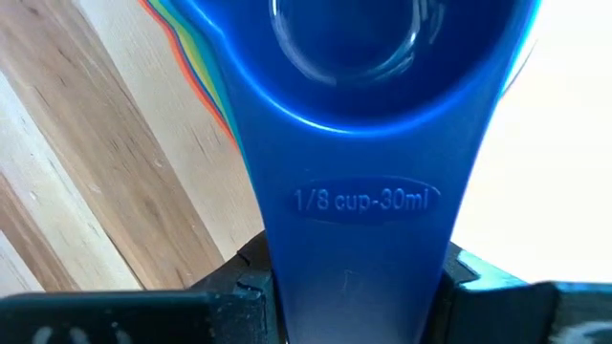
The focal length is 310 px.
<question>How far into the scene is the blue cup near column 354, row 143, counting from the camera? Give it in inches.</question>
<answer>Approx. 2 in</answer>
<question>quick check: pixel column 495, row 254 or pixel column 226, row 284 closer to cam?</question>
<answer>Pixel column 226, row 284</answer>
<question>The blue cup near column 354, row 143 is how far from pixel column 155, row 127? Give it in inches.</question>
<answer>Approx. 4 in</answer>
<question>Pixel column 377, row 238 or pixel column 556, row 82: which one is nearer the camera?</question>
<answer>Pixel column 377, row 238</answer>
<question>Would you say pixel column 155, row 127 lies more than 3 in from where the camera is?</question>
<answer>Yes</answer>
